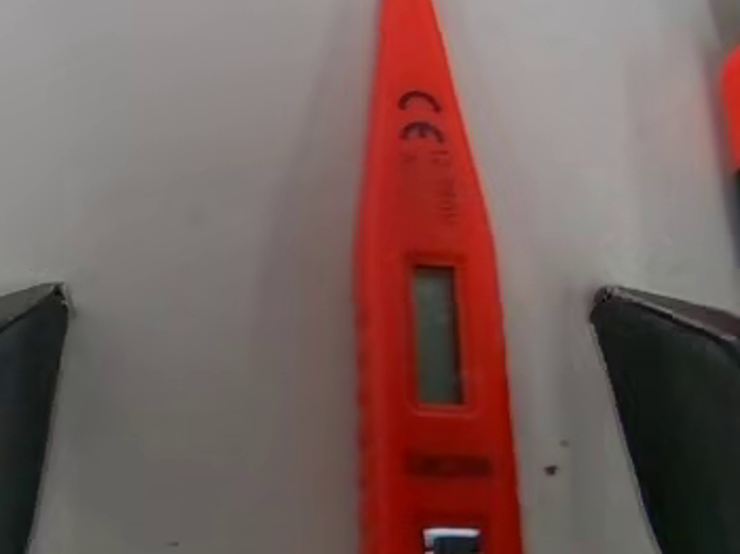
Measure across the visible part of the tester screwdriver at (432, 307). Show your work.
Real span ~ 1.7 cm
Edges: (357, 314), (500, 302)
Span in the image = sqrt((500 - 357)**2 + (314 - 302)**2) = 144 px
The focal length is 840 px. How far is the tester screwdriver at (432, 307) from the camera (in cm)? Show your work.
Distance from the camera = focal length * real span / span in the image = 840 * 1.7 / 144 = 9.9 cm
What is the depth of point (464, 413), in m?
0.093
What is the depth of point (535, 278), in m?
0.104
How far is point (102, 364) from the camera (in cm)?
10.1
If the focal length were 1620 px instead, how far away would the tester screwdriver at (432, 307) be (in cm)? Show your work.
Distance from the camera = focal length * real span / span in the image = 1620 * 1.7 / 144 = 19.1 cm
